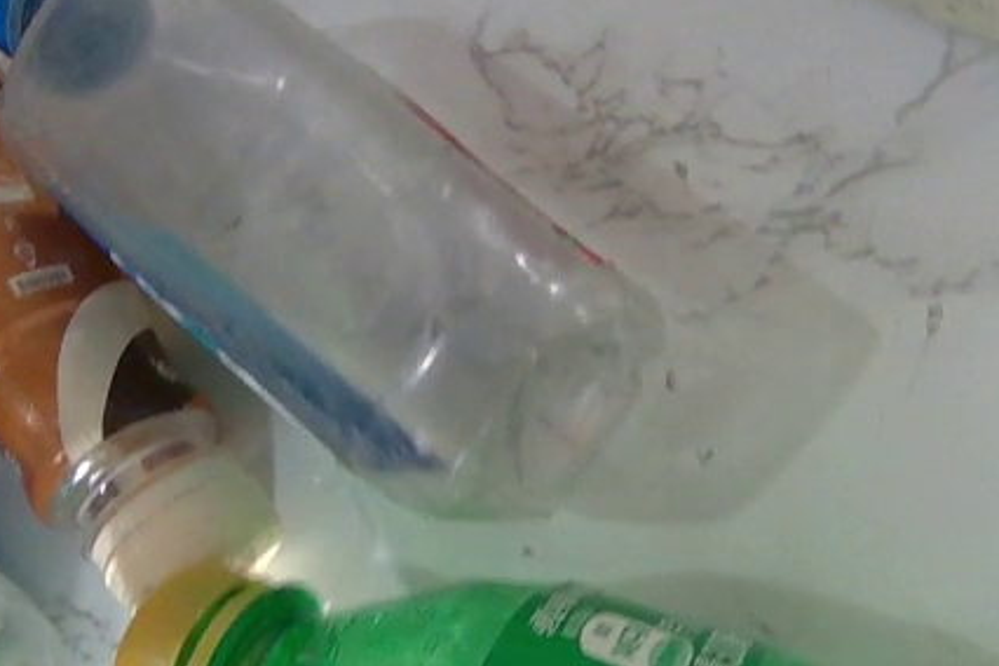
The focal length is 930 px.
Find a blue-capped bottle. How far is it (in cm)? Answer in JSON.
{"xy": [402, 303], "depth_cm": 13.2}
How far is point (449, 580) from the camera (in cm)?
17.5
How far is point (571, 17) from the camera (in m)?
0.19
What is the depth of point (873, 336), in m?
0.16
